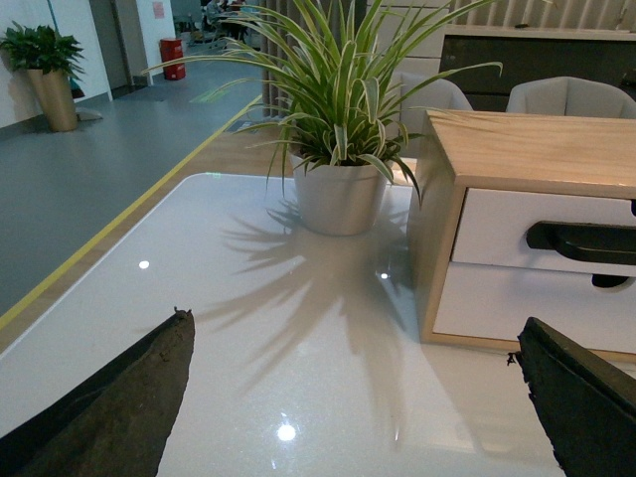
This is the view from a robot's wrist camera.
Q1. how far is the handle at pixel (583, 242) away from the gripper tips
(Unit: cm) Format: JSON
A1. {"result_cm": 33}

